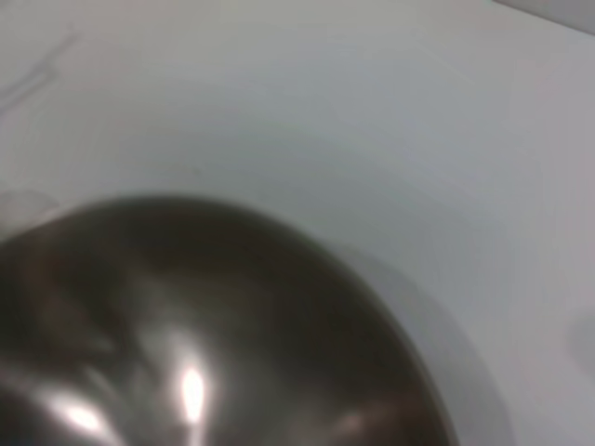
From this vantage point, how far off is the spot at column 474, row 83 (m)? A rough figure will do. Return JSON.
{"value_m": 0.34}
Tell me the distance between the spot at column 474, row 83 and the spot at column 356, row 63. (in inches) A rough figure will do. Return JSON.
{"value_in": 3}
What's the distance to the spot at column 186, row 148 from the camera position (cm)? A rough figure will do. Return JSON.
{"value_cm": 33}
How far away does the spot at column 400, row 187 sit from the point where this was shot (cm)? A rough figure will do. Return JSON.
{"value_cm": 31}
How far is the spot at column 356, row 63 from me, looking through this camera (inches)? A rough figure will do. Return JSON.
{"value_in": 14}
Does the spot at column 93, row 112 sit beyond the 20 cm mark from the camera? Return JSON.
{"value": true}
